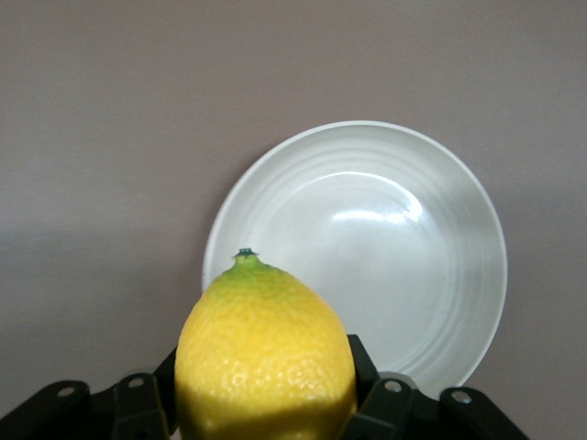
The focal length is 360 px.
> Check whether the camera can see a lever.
no
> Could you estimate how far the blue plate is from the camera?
I can't see the blue plate here.
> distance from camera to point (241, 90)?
The camera is 9.2 inches from point (241, 90).
